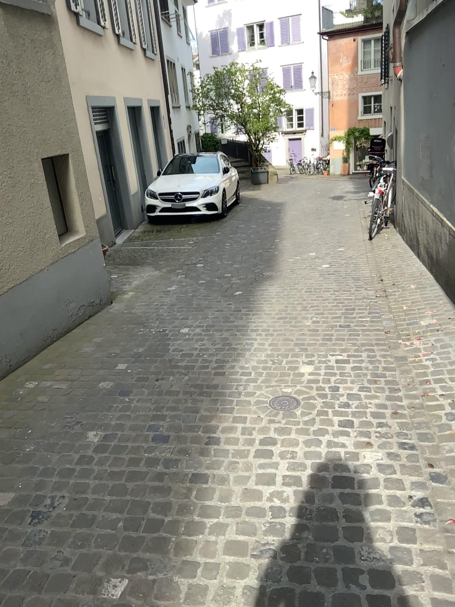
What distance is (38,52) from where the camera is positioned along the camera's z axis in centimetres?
414

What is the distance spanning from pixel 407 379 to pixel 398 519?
4.04 ft

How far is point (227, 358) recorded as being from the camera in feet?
11.9

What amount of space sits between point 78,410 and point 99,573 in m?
1.26

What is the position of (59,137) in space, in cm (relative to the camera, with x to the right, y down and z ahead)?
(-150, -143, 453)

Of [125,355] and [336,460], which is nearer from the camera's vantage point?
[336,460]

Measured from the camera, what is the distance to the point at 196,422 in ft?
9.27

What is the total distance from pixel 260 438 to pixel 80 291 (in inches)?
109

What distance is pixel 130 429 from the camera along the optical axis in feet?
9.15

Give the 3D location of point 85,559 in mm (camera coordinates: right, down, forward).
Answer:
(-546, 1017, 1953)

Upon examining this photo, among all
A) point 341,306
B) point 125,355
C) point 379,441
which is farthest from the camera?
point 341,306

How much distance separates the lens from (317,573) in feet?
5.94

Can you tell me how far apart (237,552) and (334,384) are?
1.43m

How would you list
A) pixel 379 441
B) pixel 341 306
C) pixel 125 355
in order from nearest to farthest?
pixel 379 441, pixel 125 355, pixel 341 306

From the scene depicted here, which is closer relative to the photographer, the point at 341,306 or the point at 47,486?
the point at 47,486

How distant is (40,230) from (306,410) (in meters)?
2.60

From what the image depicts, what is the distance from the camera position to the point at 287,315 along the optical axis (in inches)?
172

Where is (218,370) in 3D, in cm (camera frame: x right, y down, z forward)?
(-6, 50, 346)

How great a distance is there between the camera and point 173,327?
14.1 ft

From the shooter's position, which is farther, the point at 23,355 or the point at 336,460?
the point at 23,355

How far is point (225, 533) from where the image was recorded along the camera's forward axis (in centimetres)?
202

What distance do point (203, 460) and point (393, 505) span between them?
89 cm

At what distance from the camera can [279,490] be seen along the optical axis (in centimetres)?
223
